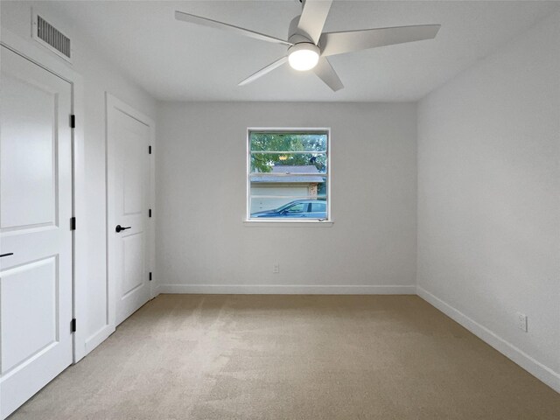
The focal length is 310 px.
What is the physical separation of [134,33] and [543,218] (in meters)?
3.26

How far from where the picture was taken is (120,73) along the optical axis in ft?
9.79

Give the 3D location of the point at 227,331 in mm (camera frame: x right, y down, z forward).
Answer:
(-497, 1137, 2881)

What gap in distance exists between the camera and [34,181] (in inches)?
75.8

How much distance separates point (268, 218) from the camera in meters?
4.10

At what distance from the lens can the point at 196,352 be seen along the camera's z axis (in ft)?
8.16

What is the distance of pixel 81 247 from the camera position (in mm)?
2357

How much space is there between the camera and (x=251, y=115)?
3.98 meters

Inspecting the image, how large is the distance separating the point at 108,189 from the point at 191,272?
63.4 inches

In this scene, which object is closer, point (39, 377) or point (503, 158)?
point (39, 377)

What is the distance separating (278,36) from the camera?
7.71ft

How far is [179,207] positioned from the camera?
3.97 m

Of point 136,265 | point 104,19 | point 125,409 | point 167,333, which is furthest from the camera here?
point 136,265

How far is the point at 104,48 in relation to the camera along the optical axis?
8.45 ft

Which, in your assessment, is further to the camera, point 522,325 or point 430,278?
point 430,278

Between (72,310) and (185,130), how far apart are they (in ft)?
8.05

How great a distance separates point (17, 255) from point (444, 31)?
323cm

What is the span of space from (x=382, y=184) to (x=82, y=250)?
3.35 m

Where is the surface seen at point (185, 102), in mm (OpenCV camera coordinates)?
(-1210, -1379, 3951)

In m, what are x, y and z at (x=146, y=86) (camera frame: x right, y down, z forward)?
(-1.48, -1.37, 3.39)

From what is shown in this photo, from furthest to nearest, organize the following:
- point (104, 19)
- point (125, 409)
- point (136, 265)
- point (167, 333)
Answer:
point (136, 265), point (167, 333), point (104, 19), point (125, 409)

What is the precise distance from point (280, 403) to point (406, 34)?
87.9 inches

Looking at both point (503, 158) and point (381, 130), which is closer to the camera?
point (503, 158)
